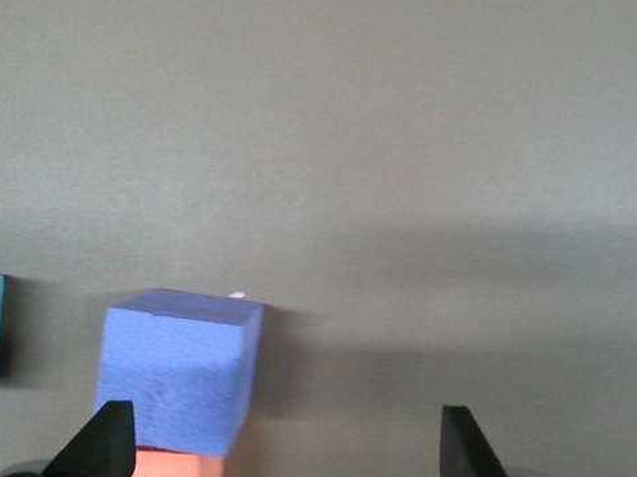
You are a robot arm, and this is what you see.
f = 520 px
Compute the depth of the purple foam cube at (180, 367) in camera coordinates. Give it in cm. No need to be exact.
Its depth is about 22 cm.
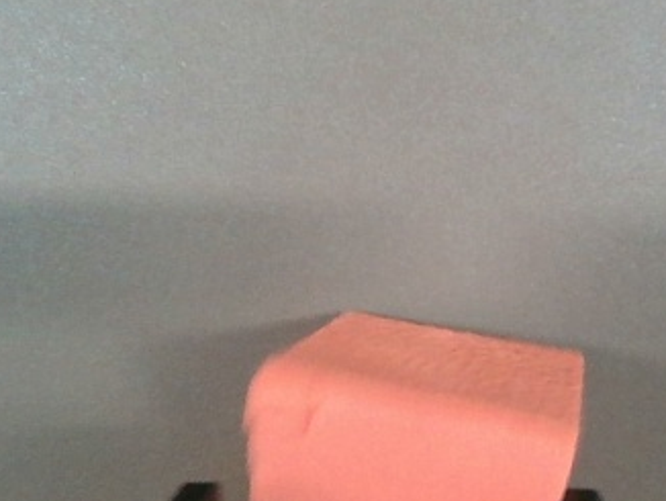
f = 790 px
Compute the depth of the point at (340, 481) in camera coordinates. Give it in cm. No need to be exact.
Its depth is about 14 cm.
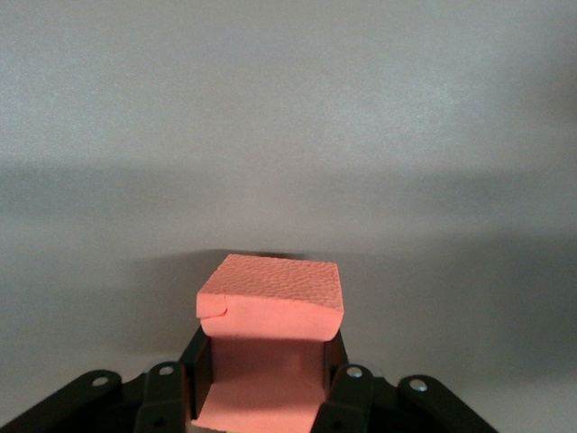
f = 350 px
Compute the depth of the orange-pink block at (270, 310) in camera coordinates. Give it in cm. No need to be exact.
Its depth is about 14 cm.
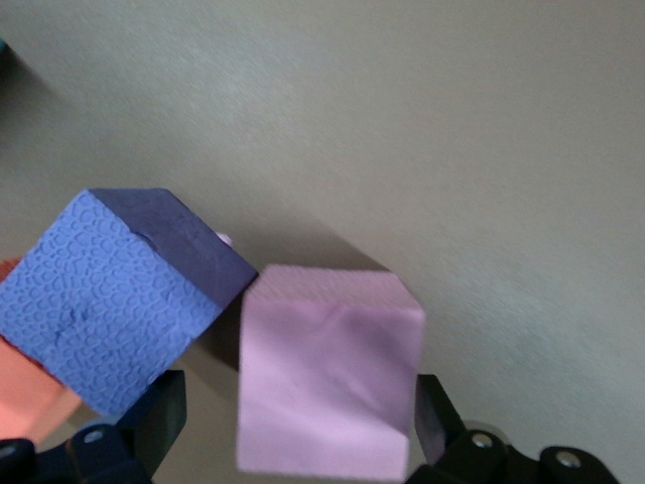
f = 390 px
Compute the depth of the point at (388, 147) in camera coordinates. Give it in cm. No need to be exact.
Its depth is about 18 cm.
